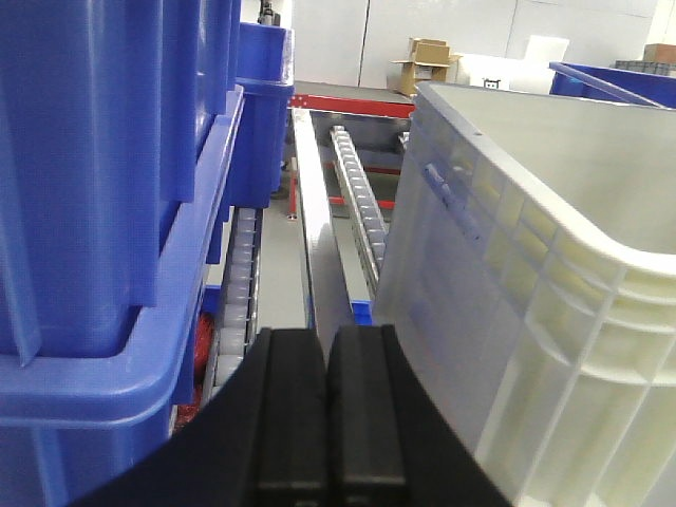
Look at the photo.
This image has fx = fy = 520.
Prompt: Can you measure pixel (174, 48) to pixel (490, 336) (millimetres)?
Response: About 213 millimetres, straight-line.

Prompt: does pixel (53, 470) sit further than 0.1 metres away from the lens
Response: yes

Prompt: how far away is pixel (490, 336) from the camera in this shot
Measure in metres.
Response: I'd say 0.264 metres.

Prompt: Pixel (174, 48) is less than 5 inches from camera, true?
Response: no

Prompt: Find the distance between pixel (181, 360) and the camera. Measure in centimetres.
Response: Roughly 20.3 centimetres from the viewpoint.

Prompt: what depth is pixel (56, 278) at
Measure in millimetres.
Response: Somewhere near 169 millimetres.

